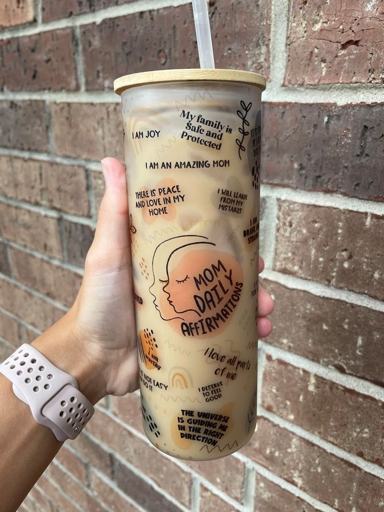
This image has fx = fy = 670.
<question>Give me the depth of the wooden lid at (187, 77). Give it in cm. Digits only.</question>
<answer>34</answer>
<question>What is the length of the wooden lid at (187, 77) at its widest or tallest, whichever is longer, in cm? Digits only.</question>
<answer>8</answer>
